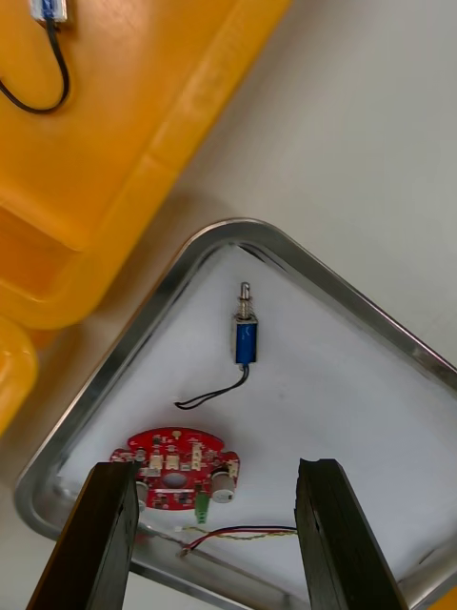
lens-to-spot at (219, 410) distance = 26.6 cm.
lens-to-spot at (434, 501) distance = 31.8 cm.
lens-to-spot at (316, 86) distance = 20.7 cm.
lens-to-spot at (198, 580) distance = 29.3 cm.
lens-to-spot at (118, 407) distance = 25.6 cm.
lens-to-spot at (351, 337) distance = 25.8 cm.
the spot at (304, 95) z-depth = 20.8 cm.
